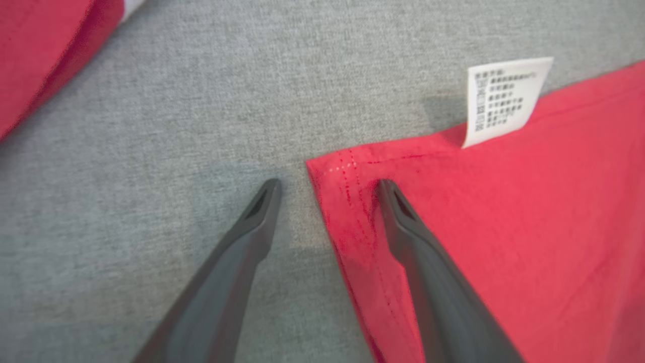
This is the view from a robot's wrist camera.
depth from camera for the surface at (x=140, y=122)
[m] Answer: 0.081
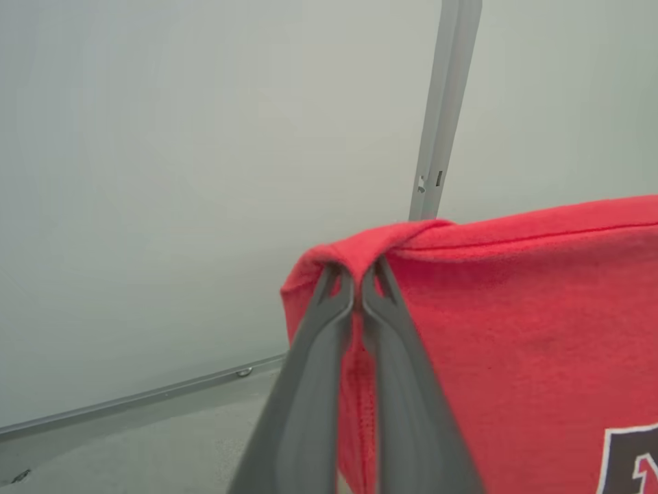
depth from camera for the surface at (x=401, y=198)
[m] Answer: 0.572
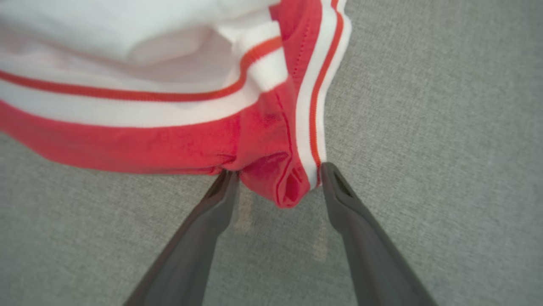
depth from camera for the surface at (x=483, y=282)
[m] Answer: 0.100
